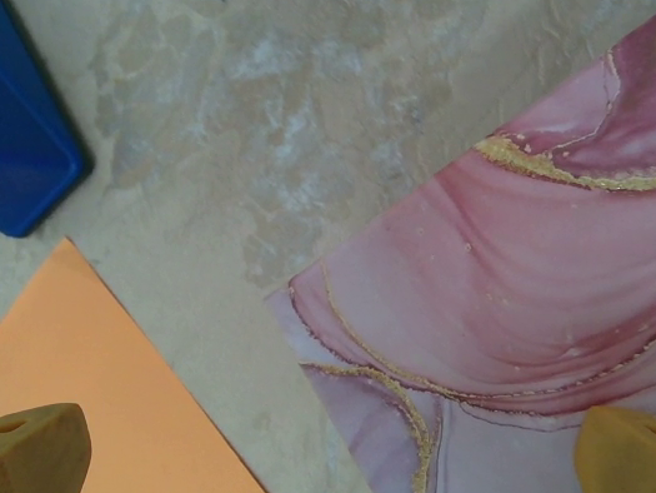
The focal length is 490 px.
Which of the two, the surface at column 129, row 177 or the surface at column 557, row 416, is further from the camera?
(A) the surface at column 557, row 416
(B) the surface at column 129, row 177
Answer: (B)
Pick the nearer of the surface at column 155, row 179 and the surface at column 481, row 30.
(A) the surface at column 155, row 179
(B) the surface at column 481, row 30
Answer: (B)
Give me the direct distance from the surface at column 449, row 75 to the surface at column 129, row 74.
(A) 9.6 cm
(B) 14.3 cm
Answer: (B)
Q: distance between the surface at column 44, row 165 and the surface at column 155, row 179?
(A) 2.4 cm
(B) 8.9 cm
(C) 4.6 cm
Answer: (C)
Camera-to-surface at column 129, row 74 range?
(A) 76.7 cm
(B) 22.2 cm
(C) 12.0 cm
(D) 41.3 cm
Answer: (B)
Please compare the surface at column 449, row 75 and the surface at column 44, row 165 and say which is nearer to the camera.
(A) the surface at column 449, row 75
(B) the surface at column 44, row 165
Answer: (A)
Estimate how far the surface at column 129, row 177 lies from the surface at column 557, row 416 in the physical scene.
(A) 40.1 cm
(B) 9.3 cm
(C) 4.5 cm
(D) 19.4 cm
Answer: (D)
